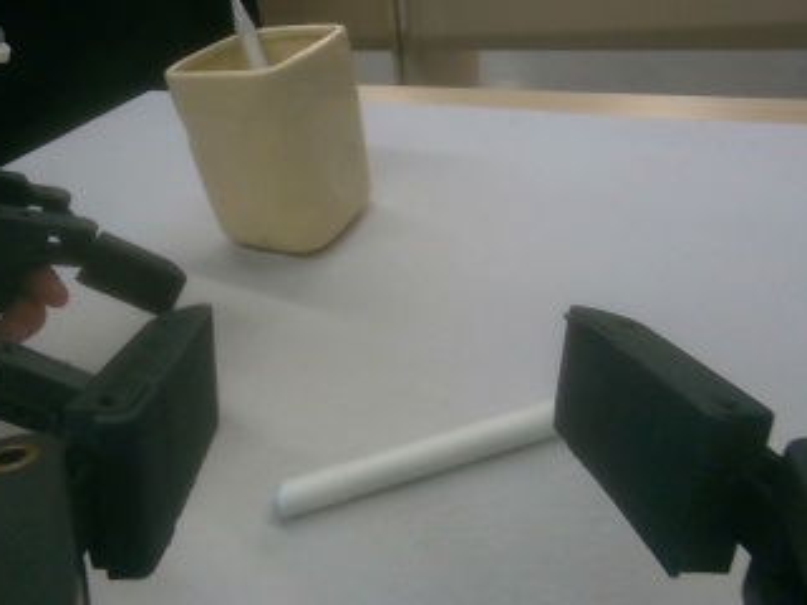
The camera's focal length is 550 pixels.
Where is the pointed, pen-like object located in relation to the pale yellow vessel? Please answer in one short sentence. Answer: The pointed, pen-like object is in the pale yellow vessel.
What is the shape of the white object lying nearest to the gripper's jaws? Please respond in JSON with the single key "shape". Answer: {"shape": "cylinder"}
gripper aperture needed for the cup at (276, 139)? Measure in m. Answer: 0.098 metres
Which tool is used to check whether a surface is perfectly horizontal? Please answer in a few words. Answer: A spirit level
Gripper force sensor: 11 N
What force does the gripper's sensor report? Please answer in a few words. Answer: 11 N
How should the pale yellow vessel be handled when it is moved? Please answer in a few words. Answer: Gently, keeping it upright
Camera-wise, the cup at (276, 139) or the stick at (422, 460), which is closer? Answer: the stick
